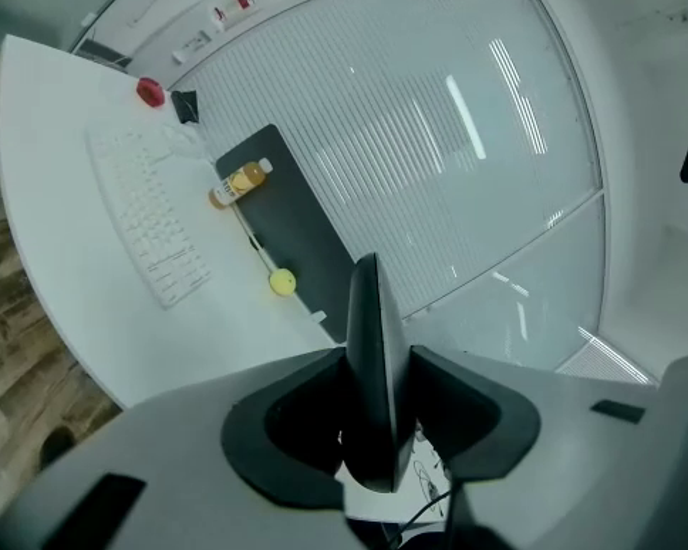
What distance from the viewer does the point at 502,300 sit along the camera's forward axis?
812 millimetres

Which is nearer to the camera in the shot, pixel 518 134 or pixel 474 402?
pixel 474 402

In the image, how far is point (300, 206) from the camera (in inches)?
24.63

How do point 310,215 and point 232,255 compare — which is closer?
point 232,255

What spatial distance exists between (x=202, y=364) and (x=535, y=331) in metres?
1.42

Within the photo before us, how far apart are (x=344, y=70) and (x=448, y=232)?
630 mm

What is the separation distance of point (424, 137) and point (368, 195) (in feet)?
0.85

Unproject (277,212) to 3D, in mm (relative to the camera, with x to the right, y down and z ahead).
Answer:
(-204, -185, 633)

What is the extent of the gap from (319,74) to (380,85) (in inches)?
7.34

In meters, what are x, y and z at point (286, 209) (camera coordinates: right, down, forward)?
(-0.177, -0.193, 0.630)

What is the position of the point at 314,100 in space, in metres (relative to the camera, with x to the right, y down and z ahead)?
(-0.103, -0.498, 0.506)

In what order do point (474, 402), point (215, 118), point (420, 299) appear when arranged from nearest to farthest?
1. point (474, 402)
2. point (215, 118)
3. point (420, 299)

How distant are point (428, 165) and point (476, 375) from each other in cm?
68.0

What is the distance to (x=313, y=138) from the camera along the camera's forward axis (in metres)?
0.55

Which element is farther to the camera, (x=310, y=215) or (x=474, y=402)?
(x=310, y=215)

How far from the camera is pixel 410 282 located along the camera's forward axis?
2.494 ft

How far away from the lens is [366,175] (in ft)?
1.97

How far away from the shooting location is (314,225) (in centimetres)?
64.8

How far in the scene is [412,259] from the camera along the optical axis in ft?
2.37

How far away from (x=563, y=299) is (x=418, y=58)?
1.37 meters

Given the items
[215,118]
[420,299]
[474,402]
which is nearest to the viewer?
[474,402]

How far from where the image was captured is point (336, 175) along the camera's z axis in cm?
60.0

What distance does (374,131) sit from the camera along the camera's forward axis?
545mm
